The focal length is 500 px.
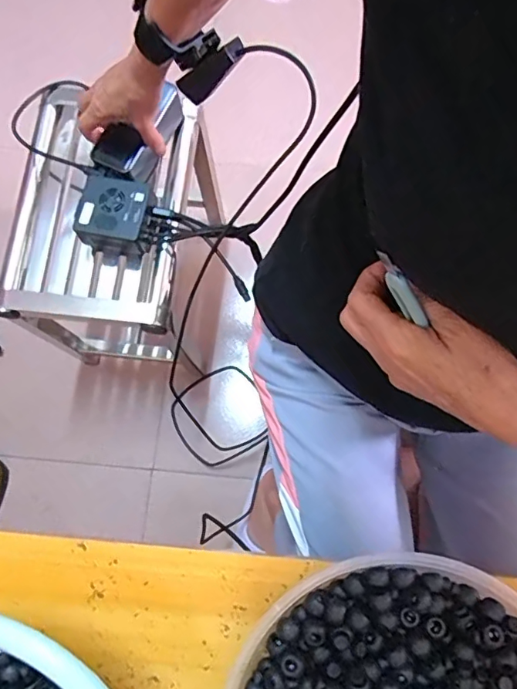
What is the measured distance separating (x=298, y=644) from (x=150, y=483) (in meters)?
0.589

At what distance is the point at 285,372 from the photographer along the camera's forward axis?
46.8 cm

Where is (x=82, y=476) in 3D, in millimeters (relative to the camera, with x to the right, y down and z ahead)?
(-304, 230, 865)

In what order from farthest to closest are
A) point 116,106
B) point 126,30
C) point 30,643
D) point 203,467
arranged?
1. point 126,30
2. point 203,467
3. point 116,106
4. point 30,643

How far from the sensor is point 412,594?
1.038 feet

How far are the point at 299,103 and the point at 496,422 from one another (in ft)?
2.508

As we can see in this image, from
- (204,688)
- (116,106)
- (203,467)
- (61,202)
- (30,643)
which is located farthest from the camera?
(203,467)

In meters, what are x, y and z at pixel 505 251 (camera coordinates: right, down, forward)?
(0.155, -0.058, 0.312)

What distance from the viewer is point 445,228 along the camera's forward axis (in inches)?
12.80

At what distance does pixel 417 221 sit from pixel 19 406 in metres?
0.812

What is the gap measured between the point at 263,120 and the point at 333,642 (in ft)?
2.684

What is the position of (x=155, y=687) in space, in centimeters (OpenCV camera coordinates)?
(-7.1, 23.6, 33.4)

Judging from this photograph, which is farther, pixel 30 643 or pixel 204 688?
pixel 204 688

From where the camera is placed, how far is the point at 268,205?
57.8 cm

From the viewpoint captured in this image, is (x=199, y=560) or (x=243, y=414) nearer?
(x=199, y=560)

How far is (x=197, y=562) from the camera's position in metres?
0.354

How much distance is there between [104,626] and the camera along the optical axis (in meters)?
0.347

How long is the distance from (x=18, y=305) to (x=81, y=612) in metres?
0.382

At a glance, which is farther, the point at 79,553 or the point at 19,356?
the point at 19,356

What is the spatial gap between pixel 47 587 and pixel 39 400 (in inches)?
23.96

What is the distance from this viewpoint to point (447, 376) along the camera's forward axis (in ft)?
0.923

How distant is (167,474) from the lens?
85.9cm

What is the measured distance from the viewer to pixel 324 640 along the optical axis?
1.014ft
